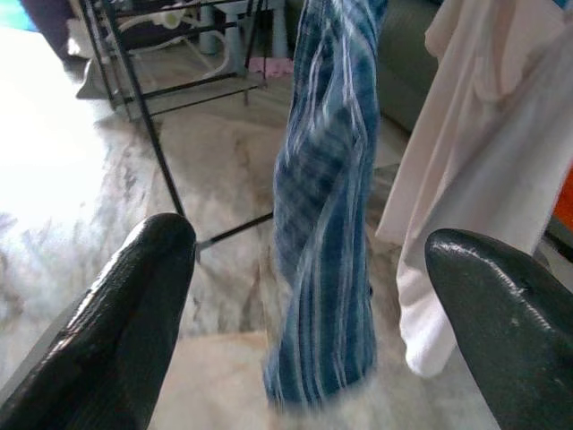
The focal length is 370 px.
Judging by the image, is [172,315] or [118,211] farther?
[118,211]

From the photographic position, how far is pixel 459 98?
0.52 m

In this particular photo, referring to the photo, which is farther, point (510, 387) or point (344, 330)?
point (344, 330)

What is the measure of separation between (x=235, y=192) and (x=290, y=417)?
2.066ft

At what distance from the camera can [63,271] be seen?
88.3 centimetres

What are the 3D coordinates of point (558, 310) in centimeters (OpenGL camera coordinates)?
(4.5, -1.6, -6.1)

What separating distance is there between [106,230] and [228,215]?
0.33 m

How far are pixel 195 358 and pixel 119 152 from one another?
74.5 centimetres

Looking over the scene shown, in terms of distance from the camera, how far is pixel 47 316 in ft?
2.66

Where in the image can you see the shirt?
(326, 196)

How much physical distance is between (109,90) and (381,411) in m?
1.29

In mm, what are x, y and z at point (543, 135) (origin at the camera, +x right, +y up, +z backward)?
(258, 81, -371)

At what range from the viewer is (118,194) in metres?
1.06

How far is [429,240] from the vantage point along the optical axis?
0.10 meters

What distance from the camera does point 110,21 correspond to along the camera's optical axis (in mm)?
662

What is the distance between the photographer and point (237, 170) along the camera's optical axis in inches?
45.65

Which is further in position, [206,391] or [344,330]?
[206,391]

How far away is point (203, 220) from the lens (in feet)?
3.32
